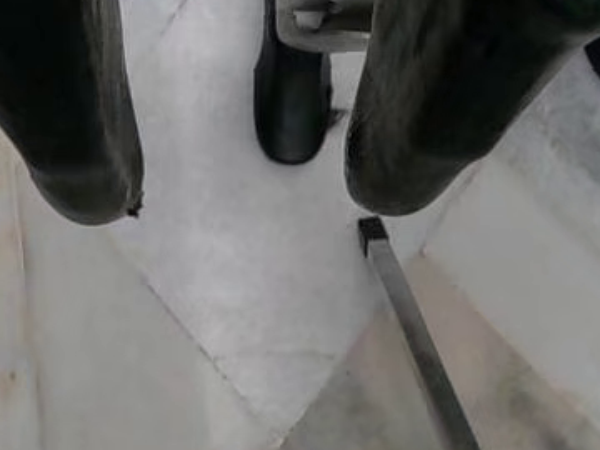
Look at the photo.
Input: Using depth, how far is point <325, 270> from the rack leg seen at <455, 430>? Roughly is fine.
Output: 233 mm
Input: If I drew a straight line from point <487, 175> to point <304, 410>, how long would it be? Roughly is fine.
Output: 276 mm
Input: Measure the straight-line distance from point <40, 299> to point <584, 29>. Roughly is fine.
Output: 603 mm
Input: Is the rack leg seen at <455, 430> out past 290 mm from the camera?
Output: yep
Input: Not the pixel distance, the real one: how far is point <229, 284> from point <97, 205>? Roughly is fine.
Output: 531 mm
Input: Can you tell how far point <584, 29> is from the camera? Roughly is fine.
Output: 68 mm
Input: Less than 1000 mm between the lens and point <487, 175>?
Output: yep
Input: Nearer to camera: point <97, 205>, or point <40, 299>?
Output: point <97, 205>
